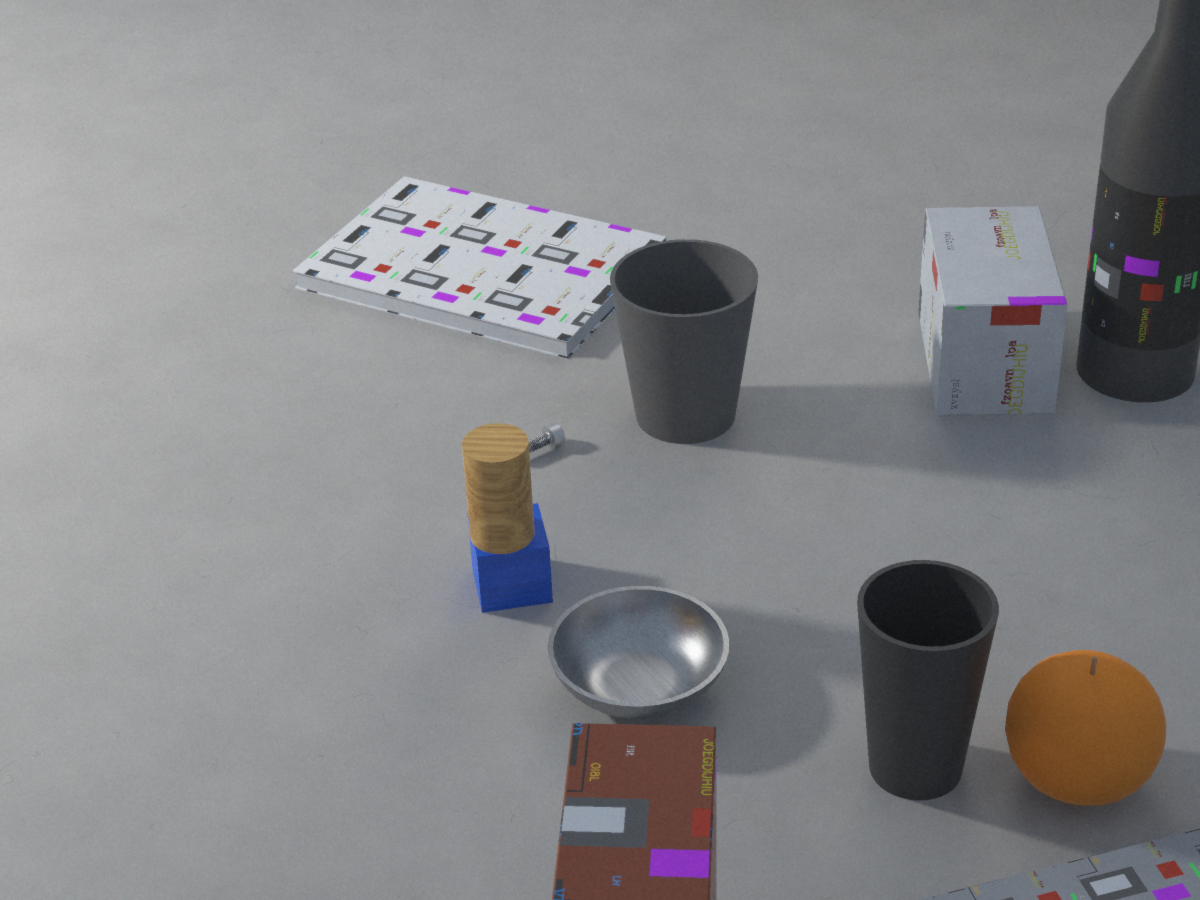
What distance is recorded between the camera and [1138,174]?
49.62 inches

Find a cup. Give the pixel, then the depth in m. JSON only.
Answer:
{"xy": [923, 680], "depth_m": 1.014}

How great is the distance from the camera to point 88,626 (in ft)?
3.956

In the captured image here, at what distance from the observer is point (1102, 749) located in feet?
3.351

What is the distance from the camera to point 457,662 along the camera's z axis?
1.170 m

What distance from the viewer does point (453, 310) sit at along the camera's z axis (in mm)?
1438

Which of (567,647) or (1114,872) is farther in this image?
(567,647)

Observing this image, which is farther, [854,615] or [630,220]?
[630,220]

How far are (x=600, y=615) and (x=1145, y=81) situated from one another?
0.451 metres

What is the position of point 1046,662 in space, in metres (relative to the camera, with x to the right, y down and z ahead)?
(0.224, 0.106, 1.057)

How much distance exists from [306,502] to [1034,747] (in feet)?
1.587

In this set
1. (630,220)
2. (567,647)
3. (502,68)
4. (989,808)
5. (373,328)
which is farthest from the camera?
(502,68)

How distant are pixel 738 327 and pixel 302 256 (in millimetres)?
397

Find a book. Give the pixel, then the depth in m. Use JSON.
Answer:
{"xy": [476, 265], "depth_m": 1.485}

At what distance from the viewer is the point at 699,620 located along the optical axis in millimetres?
1159

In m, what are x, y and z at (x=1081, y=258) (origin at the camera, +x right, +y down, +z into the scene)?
(0.341, -0.136, 1.494)

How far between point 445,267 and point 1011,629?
511mm

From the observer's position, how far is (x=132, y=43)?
1.837 meters

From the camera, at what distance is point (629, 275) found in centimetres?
132.1
